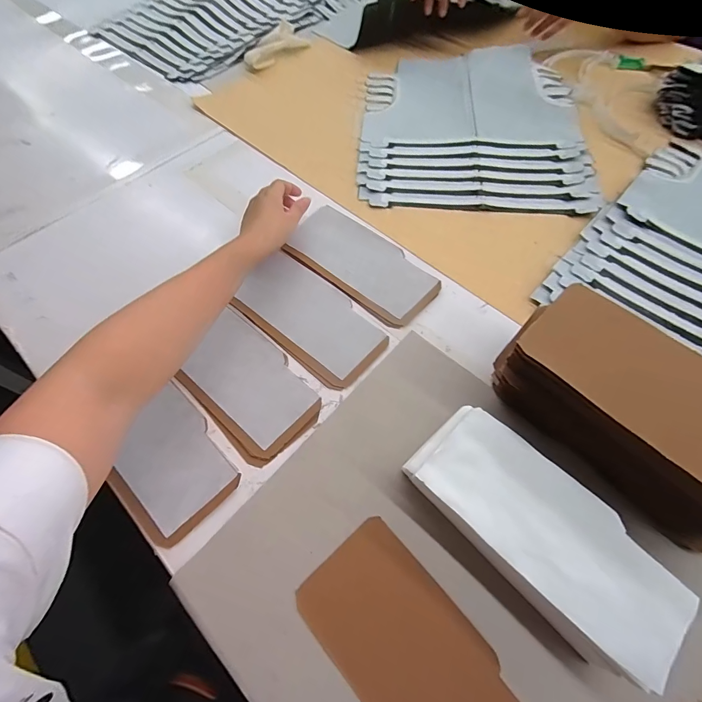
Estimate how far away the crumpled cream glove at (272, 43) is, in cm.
77.9
